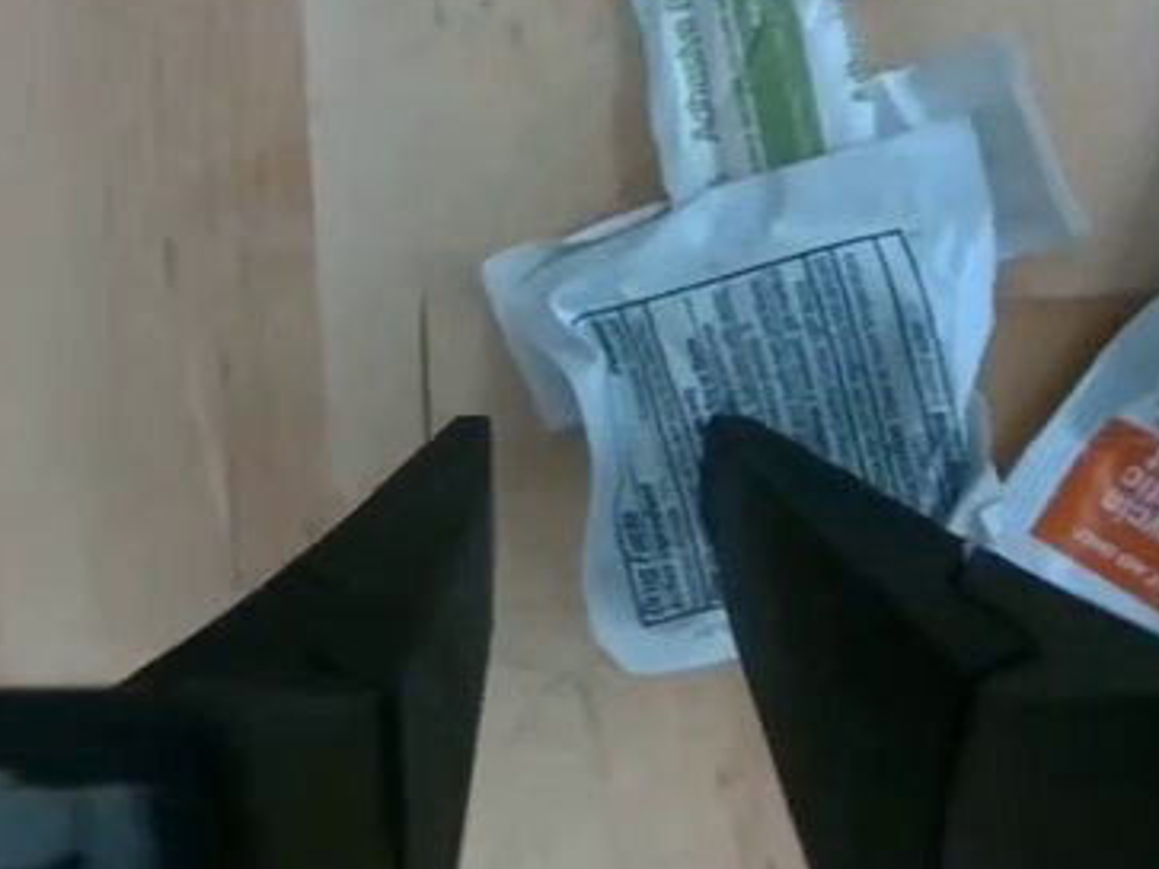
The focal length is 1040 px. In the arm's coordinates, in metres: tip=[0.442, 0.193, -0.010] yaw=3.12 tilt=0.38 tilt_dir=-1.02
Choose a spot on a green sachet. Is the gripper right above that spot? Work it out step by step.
Green sachet: pixel (729, 30)
Going straight down, the gripper lands at: (627, 479)
Gap right in the picture ≈ 0.010 m
Gap up in the picture ≈ 0.044 m
Picture right, in the arm's axes = (cos(yaw), sin(yaw)) = (cos(3.12), sin(3.12)) = (-1.000, 0.022)
Picture up, in the arm's axes = (-sin(yaw), cos(yaw)) = (-0.022, -1.000)
Move = gap right * picture right + gap up * picture up = 0.010 * (-1.000, 0.022) + 0.044 * (-0.022, -1.000) = (-0.011, -0.044) m
Goal = tip + move = (0.442, 0.193) + (-0.011, -0.044) = (0.431, 0.149) m
Length of the move = sqrt((-0.011)^2 + (-0.044)^2) = 0.045 m
Lined up (within 0.02 m)? 0.045 >= 0.02, so no
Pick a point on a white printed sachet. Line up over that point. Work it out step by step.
White printed sachet: pixel (793, 333)
Going straight down, the gripper lands at: (627, 479)
Gap right in the picture ≈ 0.016 m
Gap up in the picture ≈ 0.015 m
Picture right, in the arm's axes = (cos(yaw), sin(yaw)) = (cos(3.12), sin(3.12)) = (-1.000, 0.022)
Picture up, in the arm's axes = (-sin(yaw), cos(yaw)) = (-0.022, -1.000)
Move = gap right * picture right + gap up * picture up = 0.016 * (-1.000, 0.022) + 0.015 * (-0.022, -1.000) = (-0.016, -0.015) m
Goal = tip + move = (0.442, 0.193) + (-0.016, -0.015) = (0.426, 0.178) m
Length of the move = sqrt((-0.016)^2 + (-0.015)^2) = 0.022 m
Lined up to begin with (within 0.02 m)? 0.022 >= 0.02, so no
